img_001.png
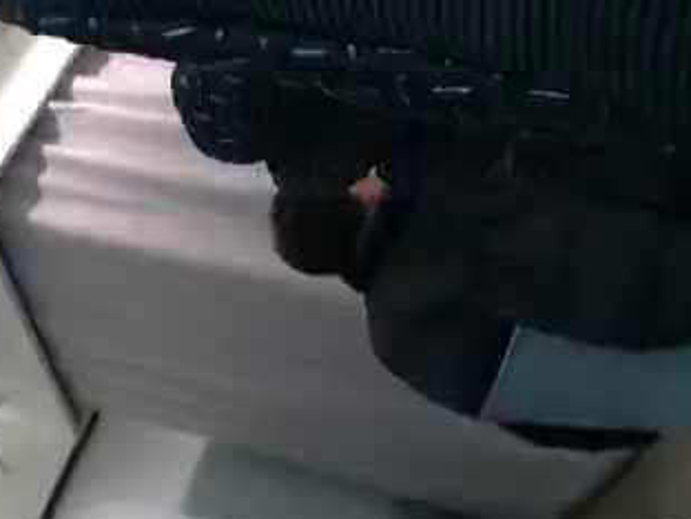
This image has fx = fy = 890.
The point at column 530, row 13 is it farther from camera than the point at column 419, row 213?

No.

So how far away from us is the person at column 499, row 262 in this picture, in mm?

I'd say 1085 mm.

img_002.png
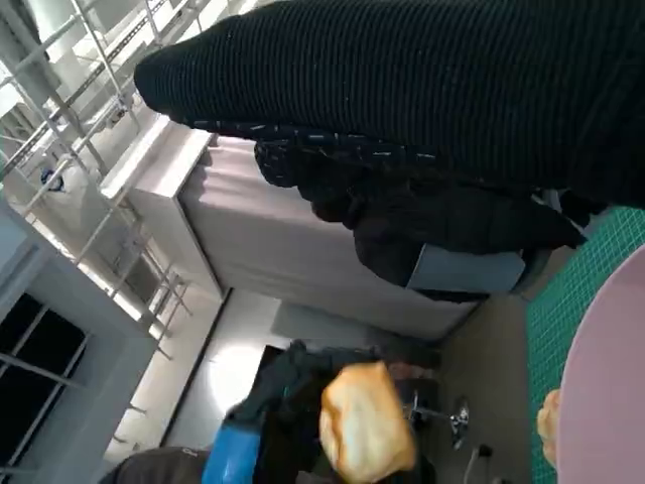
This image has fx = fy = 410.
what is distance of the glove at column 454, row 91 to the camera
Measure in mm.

Estimated at 56 mm.

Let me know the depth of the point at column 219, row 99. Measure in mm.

69 mm, roughly.

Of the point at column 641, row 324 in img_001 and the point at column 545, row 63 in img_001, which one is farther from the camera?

The point at column 641, row 324 in img_001, it's more distant.

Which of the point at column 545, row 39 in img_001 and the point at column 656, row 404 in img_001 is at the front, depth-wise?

The nearer one is the point at column 545, row 39 in img_001.

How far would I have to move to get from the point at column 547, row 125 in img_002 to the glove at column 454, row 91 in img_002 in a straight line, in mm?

Around 13 mm.

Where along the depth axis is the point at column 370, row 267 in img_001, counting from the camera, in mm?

The point at column 370, row 267 in img_001 sits about 1215 mm away.

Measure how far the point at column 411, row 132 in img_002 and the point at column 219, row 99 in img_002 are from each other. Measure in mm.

My estimate is 33 mm.

